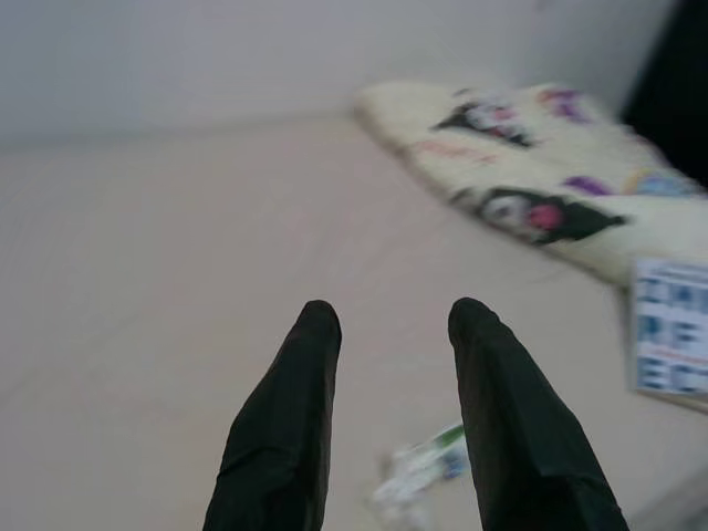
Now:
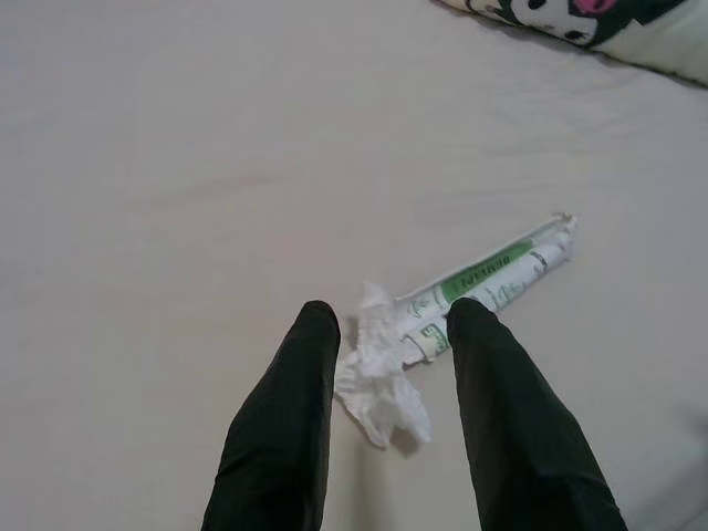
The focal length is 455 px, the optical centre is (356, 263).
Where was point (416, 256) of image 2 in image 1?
[423, 414]
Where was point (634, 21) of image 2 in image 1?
[564, 237]
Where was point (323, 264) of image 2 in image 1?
[369, 419]
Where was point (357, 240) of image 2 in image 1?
[388, 402]
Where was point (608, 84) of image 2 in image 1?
[548, 277]
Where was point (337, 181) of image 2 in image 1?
[373, 356]
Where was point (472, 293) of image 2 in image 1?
[455, 444]
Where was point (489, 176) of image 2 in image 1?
hidden
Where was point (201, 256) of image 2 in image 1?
hidden
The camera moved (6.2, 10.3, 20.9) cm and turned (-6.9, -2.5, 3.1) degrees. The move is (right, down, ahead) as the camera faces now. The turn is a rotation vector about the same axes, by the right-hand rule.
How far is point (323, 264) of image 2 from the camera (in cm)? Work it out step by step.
In image 1: (369, 419)
Lens distortion: small
Without the rotation = (369, 419) rotated by (6.9, 2.5, -3.1) degrees = (395, 359)
Parallax in y = 359 − 264 = 95 px
Pixels from centre = 359 − 263 = 96 px
Depth = (focal length × move down − pixels from centre × move ahead) ÷ parallax = (455 × 10.3 − 96 × 20.9) ÷ 95 = (4686.5 − 2006.4) ÷ 95 = 2680.1 ÷ 95 = 28.2 cm
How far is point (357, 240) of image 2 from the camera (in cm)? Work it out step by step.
In image 1: (388, 402)
Lens distortion: small
Without the rotation = (388, 402) rotated by (6.9, 2.5, -3.1) degrees = (413, 342)
Parallax in y = 342 − 240 = 102 px
Pixels from centre = 342 − 263 = 79 px
Depth = (focal length × move down − pixels from centre × move ahead) ÷ parallax = (455 × 10.3 − 79 × 20.9) ÷ 102 = (4686.5 − 1651.1) ÷ 102 = 3035.4 ÷ 102 = 29.8 cm
